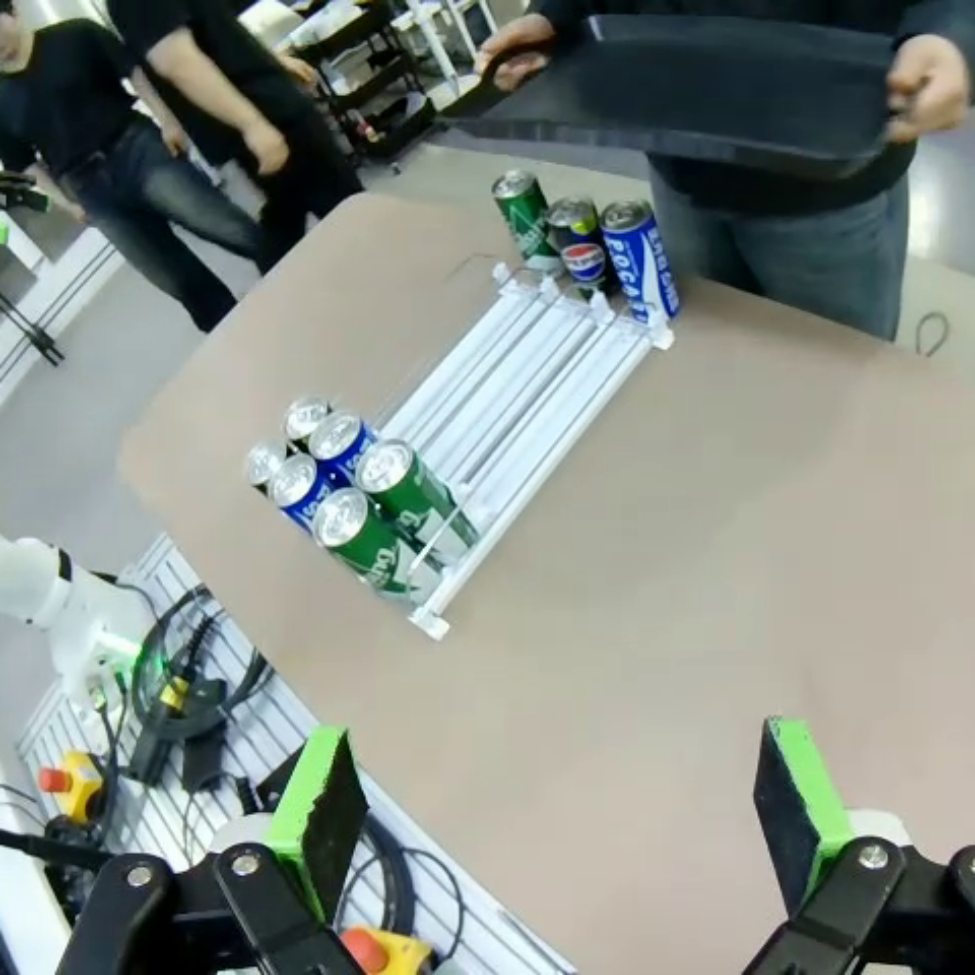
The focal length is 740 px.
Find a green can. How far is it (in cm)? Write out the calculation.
Pixel: (395, 476)
Opposite edges: (397, 522), (438, 480)
Size in pixels = √((438 - 397)² + (522 - 480)²) = 59 px
True size ≈ 4.9 cm
Distance from the camera = focal length × true size / size in pixels = 740 × 4.9 / 59 = 61.5 cm
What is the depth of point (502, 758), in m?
0.569
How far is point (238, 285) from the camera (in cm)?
290.7
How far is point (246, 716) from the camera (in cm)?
85.0
